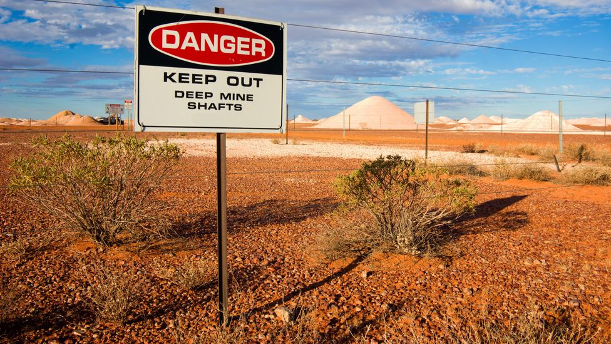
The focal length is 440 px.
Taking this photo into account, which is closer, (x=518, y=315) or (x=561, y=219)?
(x=518, y=315)

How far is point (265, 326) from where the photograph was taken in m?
4.11

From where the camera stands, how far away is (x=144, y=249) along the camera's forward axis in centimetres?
604

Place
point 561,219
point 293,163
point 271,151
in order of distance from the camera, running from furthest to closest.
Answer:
point 271,151 → point 293,163 → point 561,219

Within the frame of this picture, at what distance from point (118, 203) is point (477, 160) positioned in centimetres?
1767

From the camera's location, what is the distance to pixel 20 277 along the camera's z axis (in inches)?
195

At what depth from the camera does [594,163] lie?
639 inches

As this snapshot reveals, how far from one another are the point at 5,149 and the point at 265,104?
80.1 feet

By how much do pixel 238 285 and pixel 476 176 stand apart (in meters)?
11.6

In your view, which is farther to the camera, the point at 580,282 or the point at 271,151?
the point at 271,151

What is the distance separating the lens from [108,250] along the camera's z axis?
5.98m

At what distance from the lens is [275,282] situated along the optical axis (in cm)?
514

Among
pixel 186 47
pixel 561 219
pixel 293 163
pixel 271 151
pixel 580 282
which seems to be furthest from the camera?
pixel 271 151

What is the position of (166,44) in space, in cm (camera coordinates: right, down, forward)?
(-112, -103, 354)

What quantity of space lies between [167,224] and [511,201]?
306 inches

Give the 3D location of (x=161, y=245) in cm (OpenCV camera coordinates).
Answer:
(-209, 106, 636)

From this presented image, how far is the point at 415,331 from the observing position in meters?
4.02

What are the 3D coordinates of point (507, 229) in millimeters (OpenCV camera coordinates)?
(3526, 995, 7680)

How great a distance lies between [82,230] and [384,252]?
4.20 meters

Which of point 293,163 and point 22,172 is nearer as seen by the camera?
point 22,172

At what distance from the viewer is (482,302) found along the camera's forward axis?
4.63 metres

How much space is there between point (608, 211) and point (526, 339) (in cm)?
738

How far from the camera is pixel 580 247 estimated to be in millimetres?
6625
